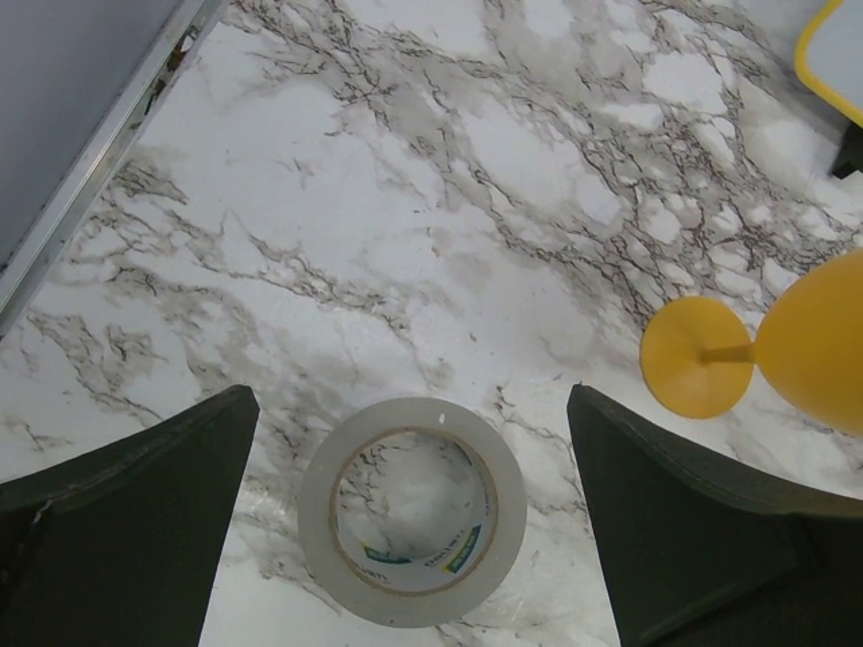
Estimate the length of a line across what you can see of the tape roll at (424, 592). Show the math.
Physical span: about 10.7 cm
Edges: (300, 512), (525, 512)
Apparent span = 525 - 300 = 225 px
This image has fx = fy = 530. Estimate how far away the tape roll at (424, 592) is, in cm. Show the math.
Depth = focal length * physical span / apparent span = 530 * 10.7 / 225 = 25.2 cm
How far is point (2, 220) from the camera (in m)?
0.288
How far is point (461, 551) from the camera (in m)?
0.272
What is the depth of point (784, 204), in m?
0.341
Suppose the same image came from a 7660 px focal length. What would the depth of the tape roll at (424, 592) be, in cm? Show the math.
Depth = focal length * physical span / apparent span = 7660 * 10.7 / 225 = 364.3 cm
